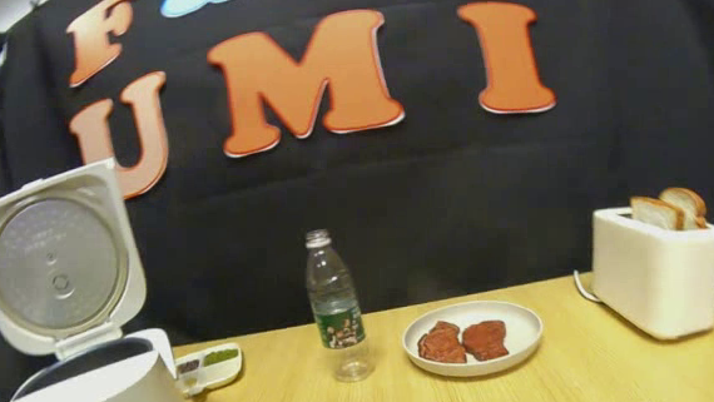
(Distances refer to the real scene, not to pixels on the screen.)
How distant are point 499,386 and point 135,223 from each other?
85.1 centimetres

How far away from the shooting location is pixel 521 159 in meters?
0.757

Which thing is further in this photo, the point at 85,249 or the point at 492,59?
the point at 492,59

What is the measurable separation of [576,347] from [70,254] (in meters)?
0.686

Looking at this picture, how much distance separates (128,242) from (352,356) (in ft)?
1.139

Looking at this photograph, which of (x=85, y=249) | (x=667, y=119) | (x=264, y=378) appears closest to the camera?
(x=85, y=249)

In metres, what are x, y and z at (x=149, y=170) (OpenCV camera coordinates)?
(-0.471, -0.107, 0.835)

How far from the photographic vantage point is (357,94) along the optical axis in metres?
0.779

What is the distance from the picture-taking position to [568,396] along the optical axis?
336 mm

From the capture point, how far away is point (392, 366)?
0.511 metres

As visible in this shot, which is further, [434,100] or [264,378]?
[434,100]

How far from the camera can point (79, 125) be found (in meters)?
0.848

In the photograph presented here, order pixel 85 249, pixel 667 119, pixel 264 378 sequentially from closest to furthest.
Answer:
pixel 85 249 < pixel 264 378 < pixel 667 119

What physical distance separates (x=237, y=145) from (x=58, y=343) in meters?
0.546

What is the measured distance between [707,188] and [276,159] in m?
0.981

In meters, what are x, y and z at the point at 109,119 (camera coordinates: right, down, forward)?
(-0.599, -0.274, 0.836)

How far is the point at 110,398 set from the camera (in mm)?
203

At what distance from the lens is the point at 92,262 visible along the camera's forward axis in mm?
433

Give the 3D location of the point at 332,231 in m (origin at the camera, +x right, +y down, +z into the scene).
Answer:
(-0.049, 0.068, 0.804)

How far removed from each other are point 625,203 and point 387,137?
1.741 feet

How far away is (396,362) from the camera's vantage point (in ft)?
1.701

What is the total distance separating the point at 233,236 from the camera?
825 millimetres

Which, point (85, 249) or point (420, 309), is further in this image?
point (420, 309)
